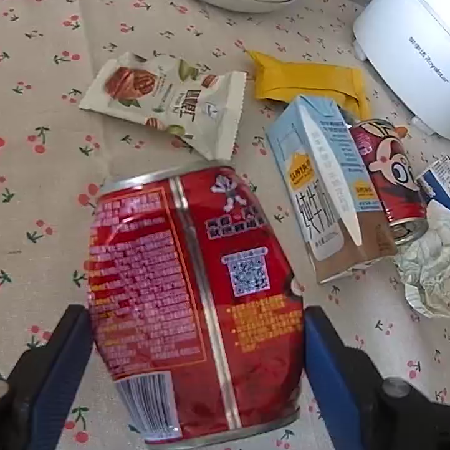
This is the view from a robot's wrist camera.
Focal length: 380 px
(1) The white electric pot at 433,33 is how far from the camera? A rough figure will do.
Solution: 33 cm
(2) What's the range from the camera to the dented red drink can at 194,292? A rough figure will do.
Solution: 10 cm
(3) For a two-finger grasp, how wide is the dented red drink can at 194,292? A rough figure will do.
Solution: 6 cm
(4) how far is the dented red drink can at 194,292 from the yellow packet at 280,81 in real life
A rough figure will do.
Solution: 24 cm
